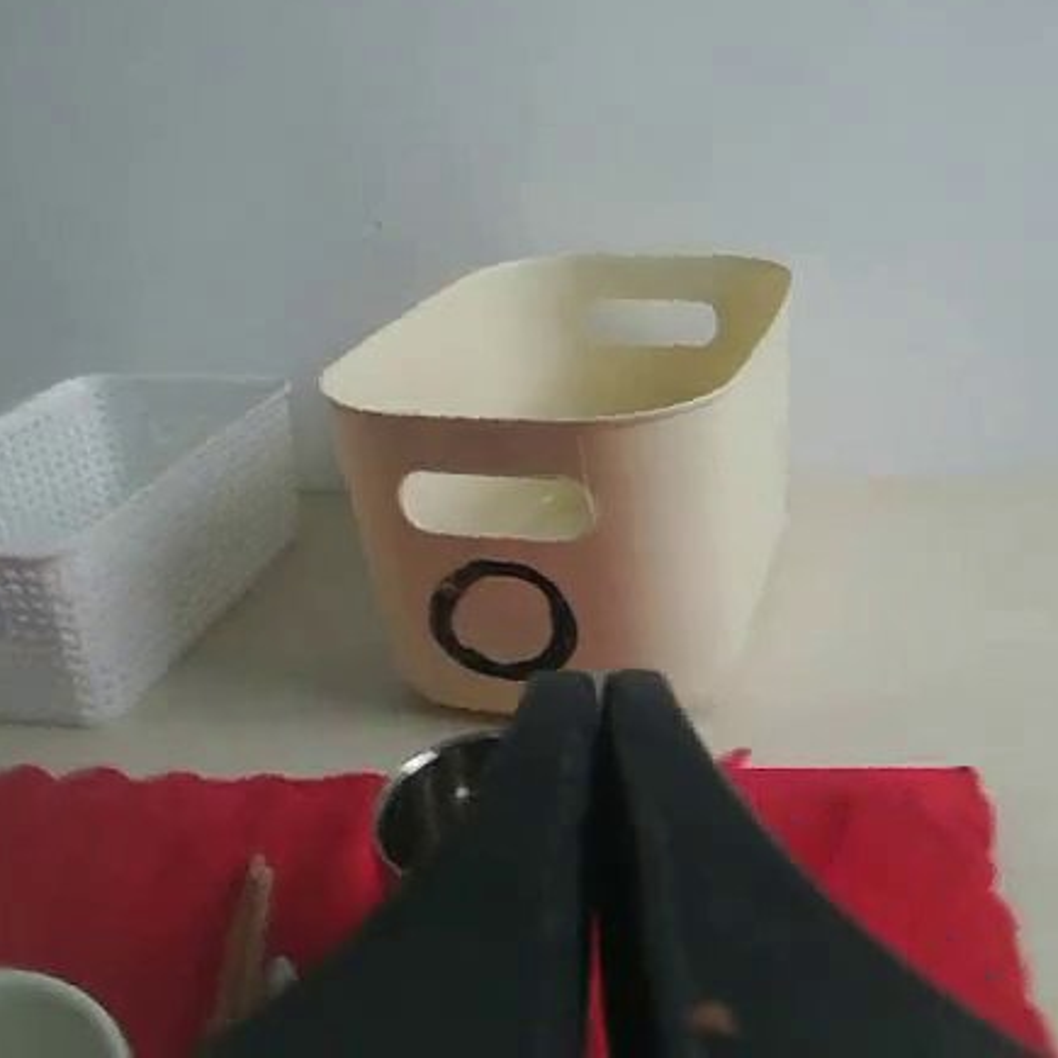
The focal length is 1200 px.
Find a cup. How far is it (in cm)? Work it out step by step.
Pixel: (431, 803)
Opposite edges: (380, 853), (482, 729)
Apparent size = √((482 − 380)² + (853 − 729)²) = 161 px
Real size ≈ 4.5 cm
Distance from the camera = focal length × real size ÷ apparent size = 1200 × 4.5 ÷ 161 = 33.5 cm
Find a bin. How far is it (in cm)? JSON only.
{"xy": [575, 463], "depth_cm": 44.4}
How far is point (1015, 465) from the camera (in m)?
0.688
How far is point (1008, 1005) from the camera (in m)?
0.353
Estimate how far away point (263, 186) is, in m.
0.680
